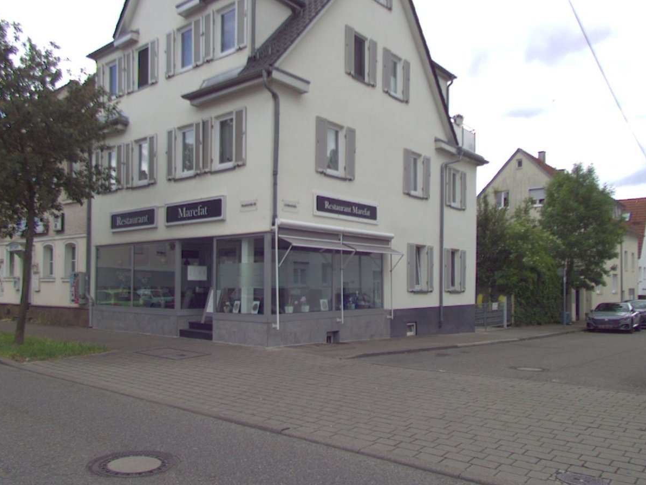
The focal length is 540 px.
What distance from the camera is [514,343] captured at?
18.0m

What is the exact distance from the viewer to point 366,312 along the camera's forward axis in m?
15.1

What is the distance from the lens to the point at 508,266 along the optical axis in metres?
25.1

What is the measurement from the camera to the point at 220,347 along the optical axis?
40.6 feet

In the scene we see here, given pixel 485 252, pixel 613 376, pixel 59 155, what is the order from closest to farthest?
pixel 613 376 < pixel 59 155 < pixel 485 252

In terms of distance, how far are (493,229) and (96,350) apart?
19.0 m

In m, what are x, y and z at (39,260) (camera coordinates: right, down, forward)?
(-10.60, 0.66, 19.69)

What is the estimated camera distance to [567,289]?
3068 cm

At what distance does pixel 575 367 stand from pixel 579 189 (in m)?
21.8

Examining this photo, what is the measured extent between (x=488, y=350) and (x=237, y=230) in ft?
24.3

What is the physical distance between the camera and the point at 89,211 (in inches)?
691

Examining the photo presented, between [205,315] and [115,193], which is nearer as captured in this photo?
[205,315]

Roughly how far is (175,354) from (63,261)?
952 centimetres

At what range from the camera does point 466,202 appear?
20796 millimetres

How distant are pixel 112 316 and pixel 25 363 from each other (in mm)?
5860

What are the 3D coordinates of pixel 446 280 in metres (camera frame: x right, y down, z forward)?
(4.34, 1.32, 19.28)

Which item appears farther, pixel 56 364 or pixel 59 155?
pixel 59 155

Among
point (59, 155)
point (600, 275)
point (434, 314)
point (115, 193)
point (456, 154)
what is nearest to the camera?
point (59, 155)

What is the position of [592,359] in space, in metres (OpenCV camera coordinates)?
(6.17, 2.61, 12.61)

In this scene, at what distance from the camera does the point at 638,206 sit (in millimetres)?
57326

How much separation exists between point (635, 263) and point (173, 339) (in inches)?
1771

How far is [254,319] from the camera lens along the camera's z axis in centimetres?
1235

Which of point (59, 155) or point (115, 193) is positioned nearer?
point (59, 155)
